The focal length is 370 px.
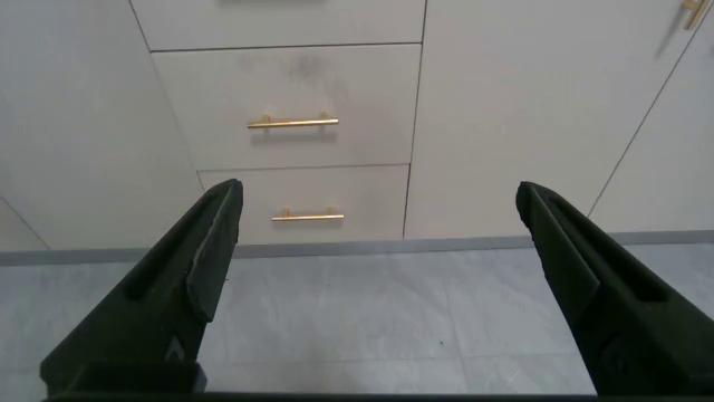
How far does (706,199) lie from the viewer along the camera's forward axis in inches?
33.75

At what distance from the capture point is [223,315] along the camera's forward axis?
0.83 meters

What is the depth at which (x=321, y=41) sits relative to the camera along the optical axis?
0.56m

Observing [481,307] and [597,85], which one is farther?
[481,307]

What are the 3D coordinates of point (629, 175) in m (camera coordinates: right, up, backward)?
(0.614, 0.054, -0.801)

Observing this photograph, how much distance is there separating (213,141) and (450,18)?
454 mm

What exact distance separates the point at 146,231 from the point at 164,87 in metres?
0.41

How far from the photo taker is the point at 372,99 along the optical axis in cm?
62.9

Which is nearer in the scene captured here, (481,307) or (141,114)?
(141,114)

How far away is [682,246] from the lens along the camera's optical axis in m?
0.97

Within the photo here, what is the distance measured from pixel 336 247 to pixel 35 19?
2.242 feet

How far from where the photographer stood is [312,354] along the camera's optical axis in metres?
0.77

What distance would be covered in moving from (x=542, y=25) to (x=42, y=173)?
945 mm

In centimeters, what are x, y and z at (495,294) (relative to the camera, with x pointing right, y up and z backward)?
(32.9, -22.0, -84.4)

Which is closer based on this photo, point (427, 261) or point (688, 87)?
point (688, 87)

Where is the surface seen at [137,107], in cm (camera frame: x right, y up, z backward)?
(-36.7, 15.6, -61.1)

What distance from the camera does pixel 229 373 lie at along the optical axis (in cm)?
75.1

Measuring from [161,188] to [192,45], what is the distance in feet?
1.08

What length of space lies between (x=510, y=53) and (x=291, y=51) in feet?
1.15

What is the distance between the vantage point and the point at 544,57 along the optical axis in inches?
23.33

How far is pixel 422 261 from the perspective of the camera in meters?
0.91
